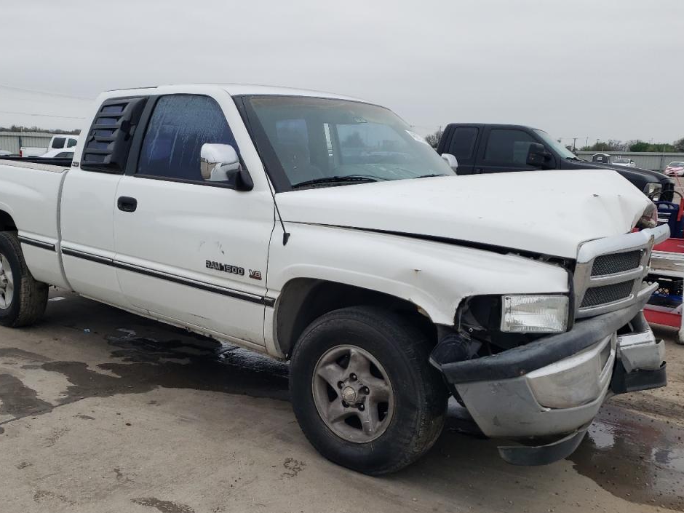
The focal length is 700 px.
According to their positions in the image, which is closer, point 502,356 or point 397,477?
point 502,356

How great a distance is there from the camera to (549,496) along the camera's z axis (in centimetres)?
351

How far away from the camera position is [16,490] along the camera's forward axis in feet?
10.4

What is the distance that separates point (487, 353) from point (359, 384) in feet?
2.17

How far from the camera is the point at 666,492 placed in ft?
11.9

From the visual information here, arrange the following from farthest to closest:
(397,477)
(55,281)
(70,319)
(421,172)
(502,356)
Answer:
(70,319)
(55,281)
(421,172)
(397,477)
(502,356)

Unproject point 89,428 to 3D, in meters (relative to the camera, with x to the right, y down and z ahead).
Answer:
(-1.46, 1.00, 3.95)

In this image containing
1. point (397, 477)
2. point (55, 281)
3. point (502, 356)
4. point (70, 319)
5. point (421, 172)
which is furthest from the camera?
point (70, 319)

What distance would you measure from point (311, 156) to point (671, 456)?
8.79 feet

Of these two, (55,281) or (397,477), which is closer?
(397,477)

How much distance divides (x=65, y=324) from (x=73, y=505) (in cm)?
358

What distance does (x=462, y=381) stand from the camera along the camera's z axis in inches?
119

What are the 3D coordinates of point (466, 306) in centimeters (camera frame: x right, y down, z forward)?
(53, 22, 306)

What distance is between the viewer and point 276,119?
4.21 metres

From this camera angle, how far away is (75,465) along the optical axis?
11.4ft

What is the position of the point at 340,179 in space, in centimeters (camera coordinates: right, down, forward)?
(-1, -44, 405)

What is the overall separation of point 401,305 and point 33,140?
2406 inches

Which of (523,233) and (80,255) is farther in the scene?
(80,255)

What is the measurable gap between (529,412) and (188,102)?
2869 millimetres

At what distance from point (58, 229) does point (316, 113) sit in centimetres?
222

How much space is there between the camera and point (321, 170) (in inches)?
161

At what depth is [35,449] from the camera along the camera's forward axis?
11.9ft

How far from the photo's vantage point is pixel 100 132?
503cm
